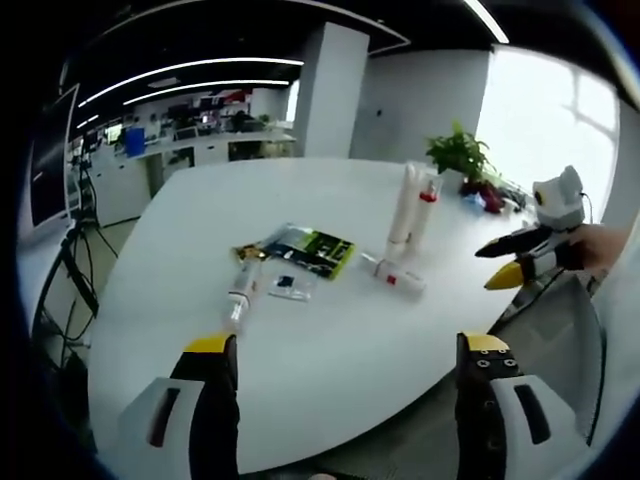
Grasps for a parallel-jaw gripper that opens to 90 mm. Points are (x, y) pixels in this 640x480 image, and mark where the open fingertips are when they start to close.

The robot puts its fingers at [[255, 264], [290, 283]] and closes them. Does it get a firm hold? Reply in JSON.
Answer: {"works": false, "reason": "slips"}

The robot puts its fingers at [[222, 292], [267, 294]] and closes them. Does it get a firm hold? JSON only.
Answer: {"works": true}

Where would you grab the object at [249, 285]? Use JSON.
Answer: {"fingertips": [[230, 280], [263, 306]]}

